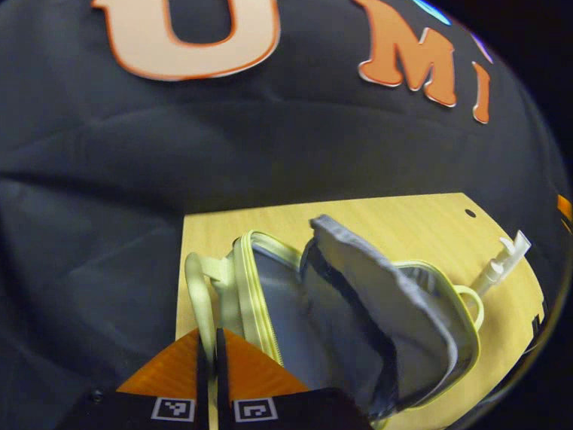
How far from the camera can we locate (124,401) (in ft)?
0.13

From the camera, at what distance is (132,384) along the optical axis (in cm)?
5.3

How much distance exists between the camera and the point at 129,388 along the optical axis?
0.164ft

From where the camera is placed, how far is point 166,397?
50mm
